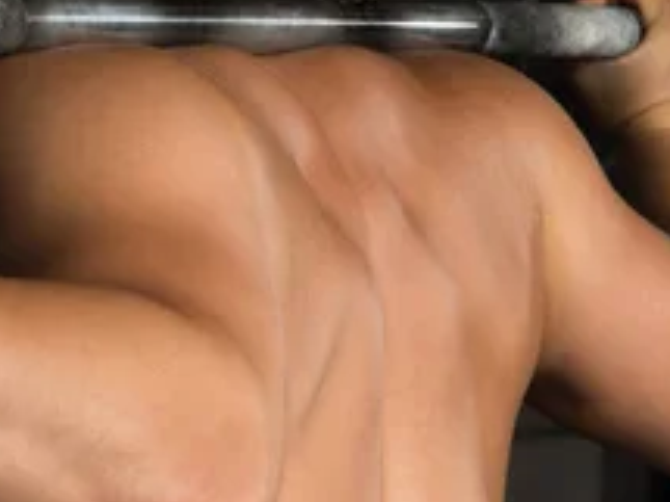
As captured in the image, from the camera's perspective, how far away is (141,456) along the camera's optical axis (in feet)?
2.96

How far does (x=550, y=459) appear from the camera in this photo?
203 inches

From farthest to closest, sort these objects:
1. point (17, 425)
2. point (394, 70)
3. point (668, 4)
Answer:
point (668, 4) → point (394, 70) → point (17, 425)

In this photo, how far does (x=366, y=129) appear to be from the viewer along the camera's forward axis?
3.91 ft

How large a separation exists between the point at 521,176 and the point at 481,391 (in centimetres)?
10

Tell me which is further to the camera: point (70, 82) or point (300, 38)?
point (300, 38)

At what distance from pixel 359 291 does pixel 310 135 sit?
7cm

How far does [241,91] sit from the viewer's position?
43.9 inches

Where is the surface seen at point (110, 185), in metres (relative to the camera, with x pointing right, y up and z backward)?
(-0.08, 0.02, -0.99)

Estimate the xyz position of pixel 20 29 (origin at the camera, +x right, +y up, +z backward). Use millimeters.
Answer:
(-121, 85, -1072)

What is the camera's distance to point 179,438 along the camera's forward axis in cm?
91

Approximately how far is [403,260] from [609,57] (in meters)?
0.36

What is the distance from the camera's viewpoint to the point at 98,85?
1.03 m

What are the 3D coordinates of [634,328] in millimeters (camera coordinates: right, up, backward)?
(140, -36, -1308)

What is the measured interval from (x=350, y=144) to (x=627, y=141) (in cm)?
39

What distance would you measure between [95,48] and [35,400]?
24cm

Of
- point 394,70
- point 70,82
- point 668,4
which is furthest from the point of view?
point 668,4

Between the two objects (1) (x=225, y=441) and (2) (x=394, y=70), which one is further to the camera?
(2) (x=394, y=70)

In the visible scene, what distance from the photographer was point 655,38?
4.97 ft

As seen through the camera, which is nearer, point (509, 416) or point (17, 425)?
point (17, 425)

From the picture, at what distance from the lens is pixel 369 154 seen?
3.88 ft

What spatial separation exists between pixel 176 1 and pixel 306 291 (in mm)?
156

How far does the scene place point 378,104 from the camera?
3.94 ft
